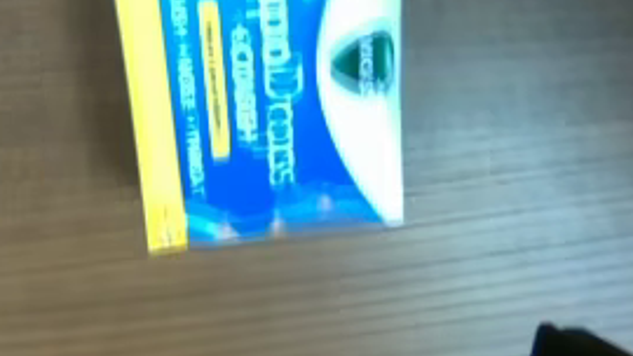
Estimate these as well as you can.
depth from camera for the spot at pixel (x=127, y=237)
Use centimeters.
It's 26 centimeters away.
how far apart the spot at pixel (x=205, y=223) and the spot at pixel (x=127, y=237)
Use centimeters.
About 5 centimeters.
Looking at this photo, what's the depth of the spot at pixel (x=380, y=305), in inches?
Depth: 12 inches.
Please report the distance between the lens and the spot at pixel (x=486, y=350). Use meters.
Estimated at 0.33 meters.
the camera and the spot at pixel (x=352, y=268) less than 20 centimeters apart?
no
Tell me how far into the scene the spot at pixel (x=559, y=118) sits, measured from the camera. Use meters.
Roughly 0.28 meters from the viewpoint.
